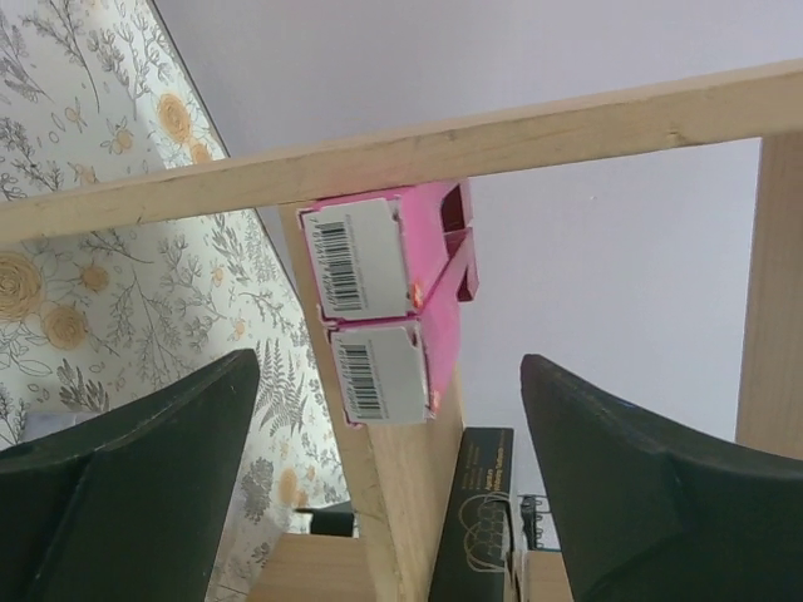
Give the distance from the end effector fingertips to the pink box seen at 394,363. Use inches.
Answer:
0.2 inches
